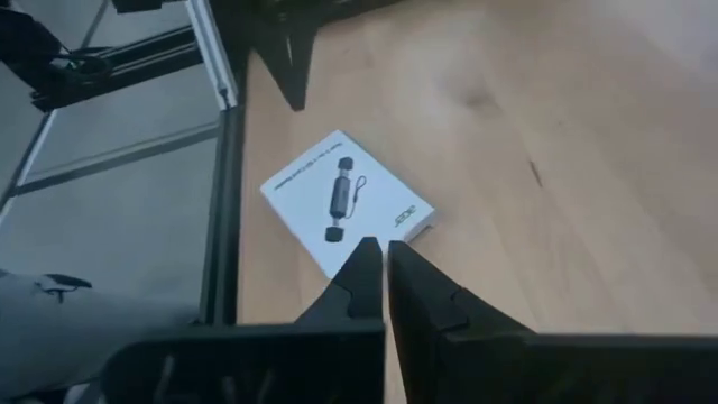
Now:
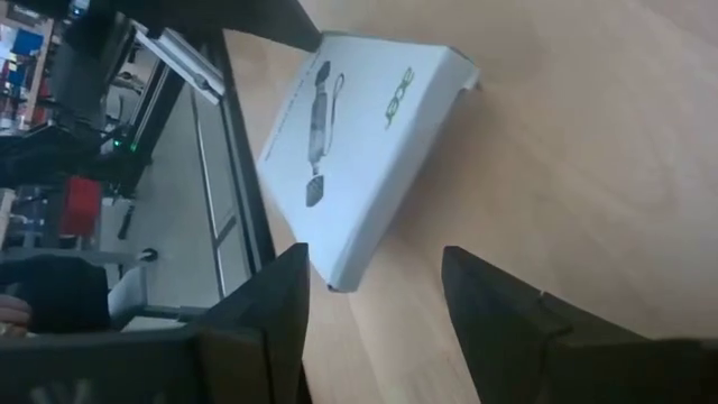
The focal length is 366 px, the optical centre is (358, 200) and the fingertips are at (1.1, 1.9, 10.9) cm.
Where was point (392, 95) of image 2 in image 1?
[401, 212]
